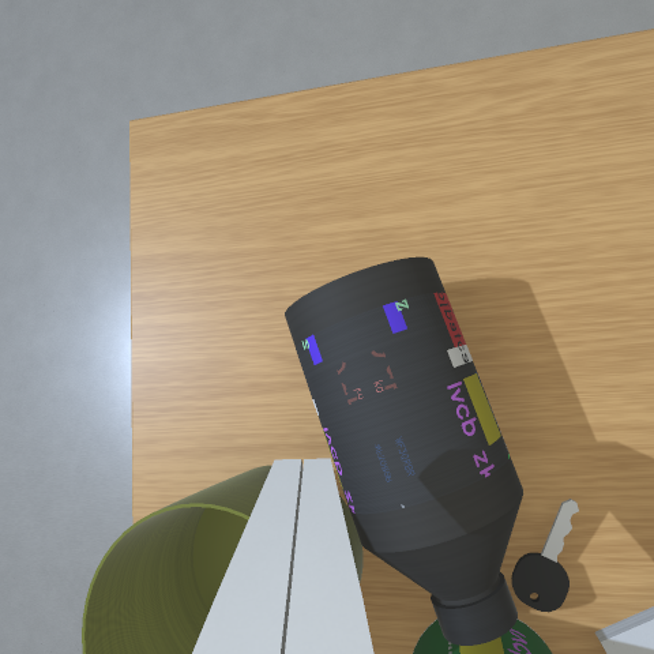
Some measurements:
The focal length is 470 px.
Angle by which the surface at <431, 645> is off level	90 degrees
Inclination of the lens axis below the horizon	75 degrees
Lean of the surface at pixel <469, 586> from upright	52 degrees
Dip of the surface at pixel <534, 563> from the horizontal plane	2 degrees
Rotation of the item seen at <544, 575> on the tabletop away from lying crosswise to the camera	67 degrees
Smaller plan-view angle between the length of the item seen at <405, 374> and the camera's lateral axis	71 degrees
